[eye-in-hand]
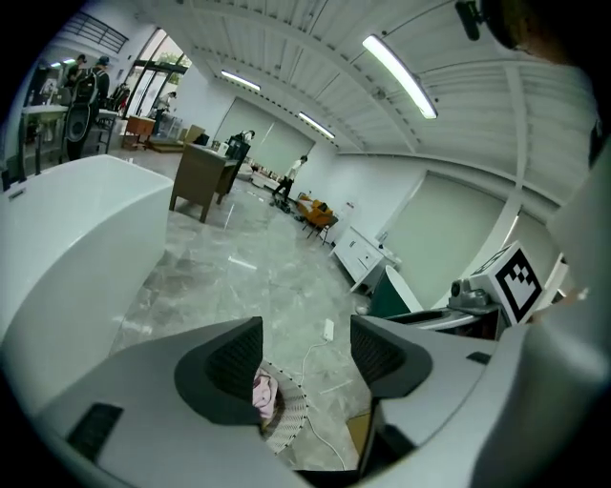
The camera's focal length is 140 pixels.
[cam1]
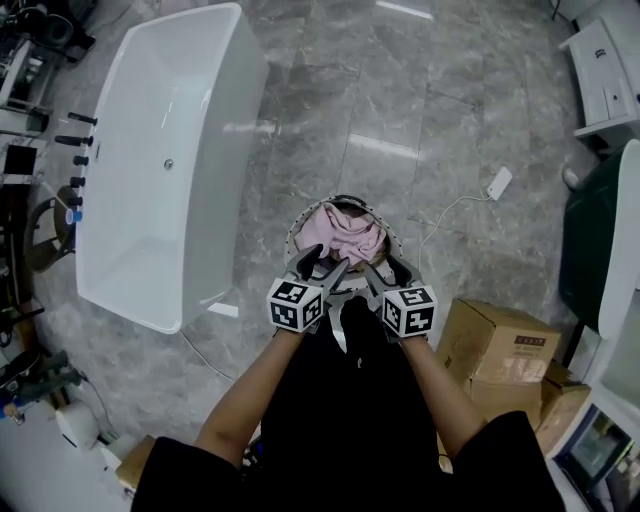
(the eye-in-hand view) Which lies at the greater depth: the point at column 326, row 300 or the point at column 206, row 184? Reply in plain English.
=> The point at column 326, row 300.
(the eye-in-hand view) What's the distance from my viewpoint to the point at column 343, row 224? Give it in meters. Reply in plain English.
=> It's about 3.53 m away.
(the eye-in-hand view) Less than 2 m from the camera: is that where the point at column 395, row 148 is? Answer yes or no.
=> no
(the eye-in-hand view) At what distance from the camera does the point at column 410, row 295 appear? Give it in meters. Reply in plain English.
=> The depth is 1.60 m.
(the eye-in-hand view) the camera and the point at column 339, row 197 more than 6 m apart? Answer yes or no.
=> no
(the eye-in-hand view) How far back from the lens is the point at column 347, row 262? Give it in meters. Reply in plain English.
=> Around 2.46 m.
